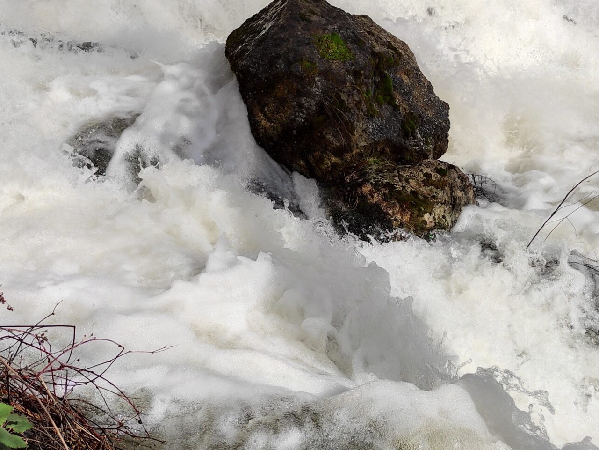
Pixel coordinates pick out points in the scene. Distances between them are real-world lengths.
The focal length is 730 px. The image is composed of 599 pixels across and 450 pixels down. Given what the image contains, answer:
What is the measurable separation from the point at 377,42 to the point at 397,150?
0.86 metres

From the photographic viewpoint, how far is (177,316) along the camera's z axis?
370cm

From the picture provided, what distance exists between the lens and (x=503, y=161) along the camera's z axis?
5684 millimetres

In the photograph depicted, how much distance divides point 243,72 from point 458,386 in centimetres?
257

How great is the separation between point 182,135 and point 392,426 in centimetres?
264

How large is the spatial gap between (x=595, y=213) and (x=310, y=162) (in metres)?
1.81

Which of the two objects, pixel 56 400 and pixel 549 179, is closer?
pixel 56 400

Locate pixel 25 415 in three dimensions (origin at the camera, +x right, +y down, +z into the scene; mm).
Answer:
(-879, 604, 2354)

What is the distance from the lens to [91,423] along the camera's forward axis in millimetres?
2673

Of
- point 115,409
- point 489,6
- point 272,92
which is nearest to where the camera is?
point 115,409

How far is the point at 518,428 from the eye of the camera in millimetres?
3205

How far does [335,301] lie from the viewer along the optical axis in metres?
3.93

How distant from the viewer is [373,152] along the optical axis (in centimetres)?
473

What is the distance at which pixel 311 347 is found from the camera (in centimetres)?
373

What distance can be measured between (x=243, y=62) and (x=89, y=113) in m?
1.20

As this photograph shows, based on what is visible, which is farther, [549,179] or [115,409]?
[549,179]

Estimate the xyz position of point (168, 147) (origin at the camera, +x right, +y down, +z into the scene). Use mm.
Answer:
(-896, -529, 4902)

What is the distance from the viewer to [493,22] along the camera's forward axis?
22.5 ft

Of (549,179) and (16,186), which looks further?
(549,179)

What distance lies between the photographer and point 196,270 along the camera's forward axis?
4.06 meters

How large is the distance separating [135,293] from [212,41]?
2.91m

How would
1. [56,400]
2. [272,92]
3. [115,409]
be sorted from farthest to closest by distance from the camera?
[272,92], [115,409], [56,400]

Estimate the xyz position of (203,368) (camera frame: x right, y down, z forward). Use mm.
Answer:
(-440, 641, 3384)
